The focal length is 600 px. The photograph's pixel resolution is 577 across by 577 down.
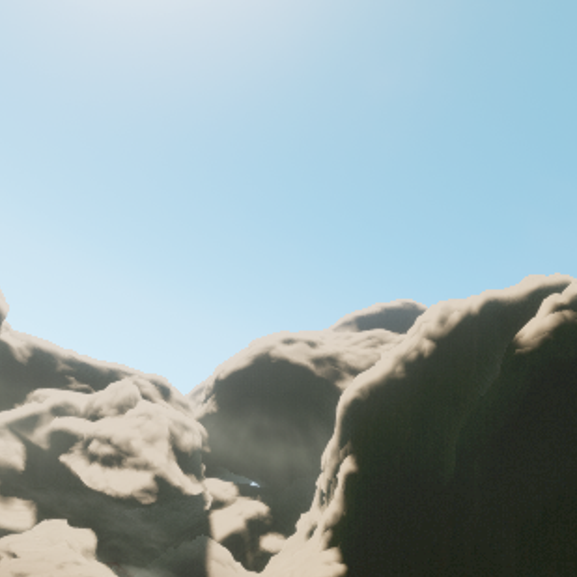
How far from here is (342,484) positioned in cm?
3457

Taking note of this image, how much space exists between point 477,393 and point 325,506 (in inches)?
500

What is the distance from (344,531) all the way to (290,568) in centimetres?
372

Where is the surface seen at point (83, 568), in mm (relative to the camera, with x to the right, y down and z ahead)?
(-22997, 31528, 63873)

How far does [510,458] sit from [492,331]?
7.19 meters

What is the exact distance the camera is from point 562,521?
29.8 metres

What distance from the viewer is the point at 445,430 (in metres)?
33.4

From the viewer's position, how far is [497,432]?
29.8 meters

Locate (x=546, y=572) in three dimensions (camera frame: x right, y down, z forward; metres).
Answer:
(13.28, 14.85, 30.66)

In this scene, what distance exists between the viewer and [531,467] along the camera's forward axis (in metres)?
29.9

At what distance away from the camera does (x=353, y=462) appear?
3403 centimetres

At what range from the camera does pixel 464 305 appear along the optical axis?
34562mm

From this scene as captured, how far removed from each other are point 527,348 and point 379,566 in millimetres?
14038

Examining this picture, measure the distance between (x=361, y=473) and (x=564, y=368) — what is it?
12107mm

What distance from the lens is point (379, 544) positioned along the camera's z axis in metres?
32.5

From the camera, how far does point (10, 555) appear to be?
62831mm

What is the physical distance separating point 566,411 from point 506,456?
3.61 m

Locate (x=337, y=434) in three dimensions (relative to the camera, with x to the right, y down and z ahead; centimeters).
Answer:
(297, 931, 3706)
